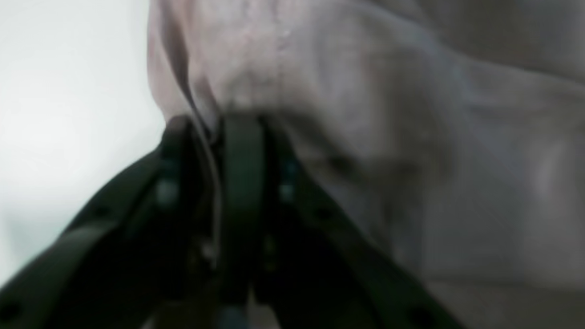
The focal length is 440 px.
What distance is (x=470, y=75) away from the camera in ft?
0.459

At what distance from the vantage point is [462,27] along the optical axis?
141 mm

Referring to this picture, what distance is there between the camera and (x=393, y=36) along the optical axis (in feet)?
0.432

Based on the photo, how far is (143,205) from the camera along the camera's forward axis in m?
0.087

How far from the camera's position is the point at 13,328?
5.3cm

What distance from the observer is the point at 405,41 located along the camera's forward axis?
0.434 feet

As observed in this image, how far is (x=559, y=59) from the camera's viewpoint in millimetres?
146
